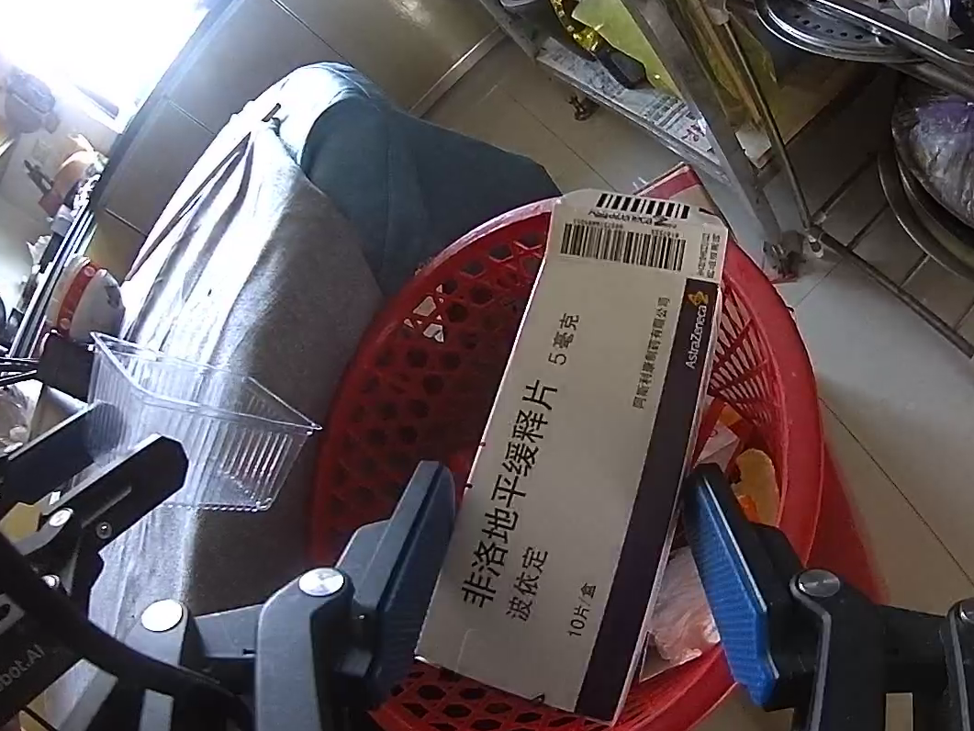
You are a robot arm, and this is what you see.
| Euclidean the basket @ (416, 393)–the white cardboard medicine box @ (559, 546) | 20cm |
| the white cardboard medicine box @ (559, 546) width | 4cm |
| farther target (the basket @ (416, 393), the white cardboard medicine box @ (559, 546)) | the basket |
